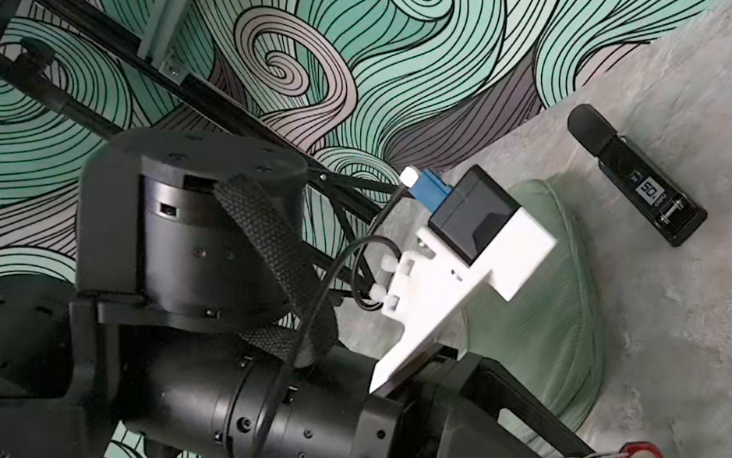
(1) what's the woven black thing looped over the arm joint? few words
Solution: a strap
(2) Is the separation between point 13,163 and the camera under 64 inches? Reply YES or NO.
Solution: YES
(3) What depth would a depth sensor at the camera report for point 499,376?
Solution: 8.0 inches
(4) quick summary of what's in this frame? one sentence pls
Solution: A black robot arm with a white part holding a small black box, in front of a swirly green mural, with a green fabric item and a black handheld device on a grey surface.
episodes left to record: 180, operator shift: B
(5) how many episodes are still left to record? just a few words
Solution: 180 episodes
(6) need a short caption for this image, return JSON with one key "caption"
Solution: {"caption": "Black robot arm beside a green swirl-patterned wall"}
(7) Of the point near 638,189 and point 121,235, which has the smaller depth?
Solution: point 121,235
(8) Which would the camera see as farther away: point 125,179 or point 561,197?
Solution: point 561,197
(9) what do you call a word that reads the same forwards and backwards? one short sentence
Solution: It's called a palindrome.
